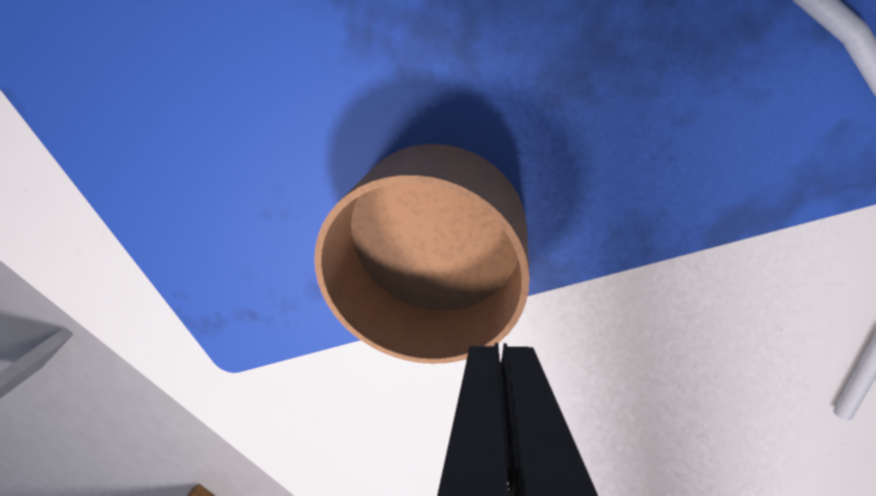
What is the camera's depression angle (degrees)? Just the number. 61
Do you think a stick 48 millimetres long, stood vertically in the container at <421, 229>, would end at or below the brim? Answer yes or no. No
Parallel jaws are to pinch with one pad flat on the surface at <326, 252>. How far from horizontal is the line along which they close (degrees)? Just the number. 1
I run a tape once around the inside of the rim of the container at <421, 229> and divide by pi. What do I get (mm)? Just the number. 73
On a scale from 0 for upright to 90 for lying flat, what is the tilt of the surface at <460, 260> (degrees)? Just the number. 90
